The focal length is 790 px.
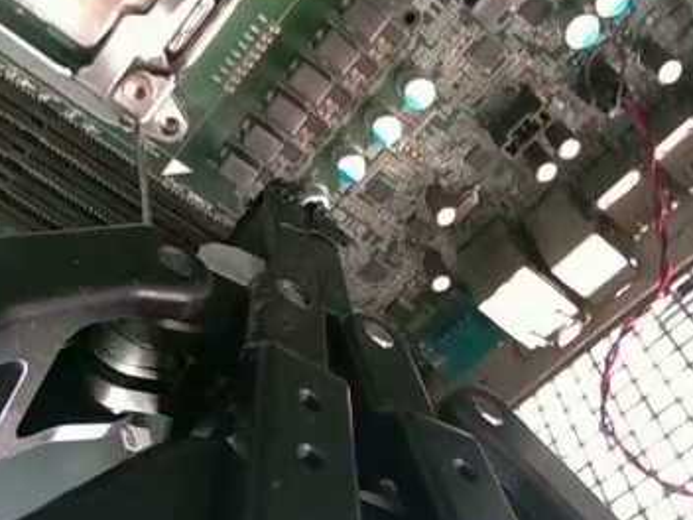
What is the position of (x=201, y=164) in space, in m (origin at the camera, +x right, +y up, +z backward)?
(-0.041, 0.027, -0.217)

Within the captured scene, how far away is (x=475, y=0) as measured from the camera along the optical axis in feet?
0.601

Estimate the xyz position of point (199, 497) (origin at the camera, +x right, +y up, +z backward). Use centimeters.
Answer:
(-1.5, -2.4, -7.7)

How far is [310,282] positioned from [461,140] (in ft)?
0.347

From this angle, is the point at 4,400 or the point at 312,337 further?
the point at 312,337

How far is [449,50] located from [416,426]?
0.436ft

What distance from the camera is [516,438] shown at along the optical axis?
11.6 centimetres

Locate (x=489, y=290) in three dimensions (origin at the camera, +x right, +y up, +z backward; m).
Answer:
(0.037, -0.008, -0.215)

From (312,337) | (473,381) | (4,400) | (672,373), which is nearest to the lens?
(4,400)

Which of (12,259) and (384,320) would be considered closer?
(12,259)

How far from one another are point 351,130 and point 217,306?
0.364 ft

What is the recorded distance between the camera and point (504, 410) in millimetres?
123

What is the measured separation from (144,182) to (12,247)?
0.409 feet

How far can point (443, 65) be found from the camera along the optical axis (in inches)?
8.24

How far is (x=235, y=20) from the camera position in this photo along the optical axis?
0.198 meters

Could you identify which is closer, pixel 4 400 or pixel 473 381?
pixel 4 400

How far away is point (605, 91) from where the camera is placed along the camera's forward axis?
201 mm

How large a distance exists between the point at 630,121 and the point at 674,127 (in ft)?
0.045

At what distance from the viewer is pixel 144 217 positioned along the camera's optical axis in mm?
218

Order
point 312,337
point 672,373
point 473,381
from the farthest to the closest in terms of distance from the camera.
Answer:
point 473,381 → point 672,373 → point 312,337

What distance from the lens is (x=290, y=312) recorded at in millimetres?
115

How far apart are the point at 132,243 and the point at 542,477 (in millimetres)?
64

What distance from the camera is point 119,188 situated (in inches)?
8.59
